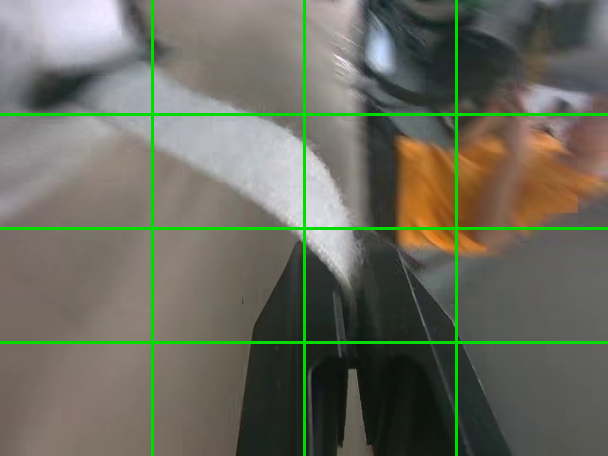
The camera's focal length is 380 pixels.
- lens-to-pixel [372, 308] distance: 6 cm
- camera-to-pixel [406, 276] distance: 7 cm
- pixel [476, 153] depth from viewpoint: 96 cm
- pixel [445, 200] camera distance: 96 cm
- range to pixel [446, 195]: 96 cm
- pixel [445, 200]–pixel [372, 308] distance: 96 cm
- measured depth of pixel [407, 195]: 95 cm
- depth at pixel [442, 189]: 96 cm
